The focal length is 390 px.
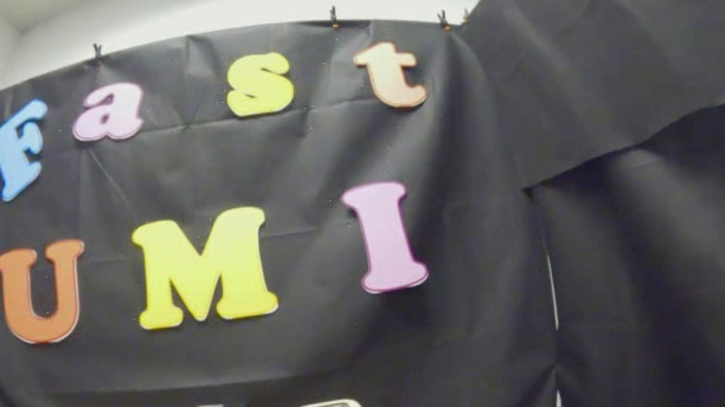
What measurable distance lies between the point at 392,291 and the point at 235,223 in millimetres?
430

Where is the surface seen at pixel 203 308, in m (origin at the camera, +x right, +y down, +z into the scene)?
(-0.378, 0.274, 0.815)

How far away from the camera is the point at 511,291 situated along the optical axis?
0.888 meters

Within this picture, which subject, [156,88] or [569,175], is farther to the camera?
[156,88]

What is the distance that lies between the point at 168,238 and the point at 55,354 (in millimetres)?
478

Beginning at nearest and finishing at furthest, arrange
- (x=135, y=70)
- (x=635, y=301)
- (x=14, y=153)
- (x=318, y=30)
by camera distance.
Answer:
(x=635, y=301)
(x=14, y=153)
(x=135, y=70)
(x=318, y=30)

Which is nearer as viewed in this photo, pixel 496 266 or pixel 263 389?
pixel 263 389

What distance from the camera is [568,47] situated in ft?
2.375

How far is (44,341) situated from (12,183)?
520 millimetres

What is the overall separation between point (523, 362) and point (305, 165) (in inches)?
31.59

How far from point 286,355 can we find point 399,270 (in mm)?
358

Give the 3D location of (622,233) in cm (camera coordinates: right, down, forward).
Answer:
(53.1, 3.7, 64.0)

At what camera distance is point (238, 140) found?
0.964 metres

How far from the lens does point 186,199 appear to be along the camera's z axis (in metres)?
0.890

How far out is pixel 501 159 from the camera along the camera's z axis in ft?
3.295

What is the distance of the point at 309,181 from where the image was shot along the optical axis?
954 mm

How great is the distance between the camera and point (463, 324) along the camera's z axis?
0.885m

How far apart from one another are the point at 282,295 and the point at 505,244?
57.8 cm

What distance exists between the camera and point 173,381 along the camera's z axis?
74.0cm

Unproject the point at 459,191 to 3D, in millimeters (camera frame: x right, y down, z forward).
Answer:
(255, -44, 990)

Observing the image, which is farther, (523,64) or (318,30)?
(318,30)

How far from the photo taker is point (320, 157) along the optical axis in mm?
977

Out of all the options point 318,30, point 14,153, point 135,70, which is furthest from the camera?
point 318,30
